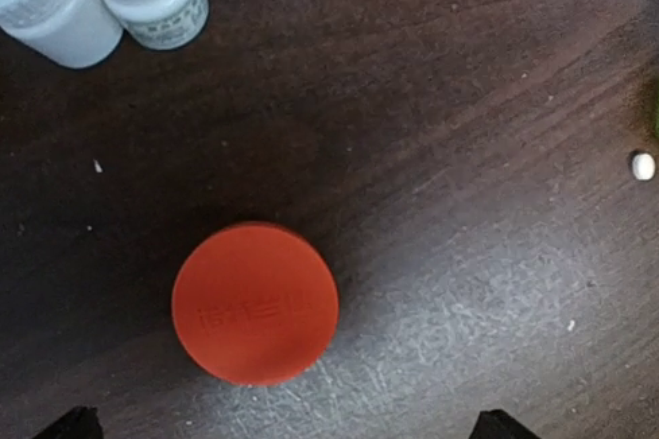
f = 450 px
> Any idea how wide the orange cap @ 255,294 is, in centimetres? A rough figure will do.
5
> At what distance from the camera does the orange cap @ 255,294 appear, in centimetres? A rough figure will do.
13
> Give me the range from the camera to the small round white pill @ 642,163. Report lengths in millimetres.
154
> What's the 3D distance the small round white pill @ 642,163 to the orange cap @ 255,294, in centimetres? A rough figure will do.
17
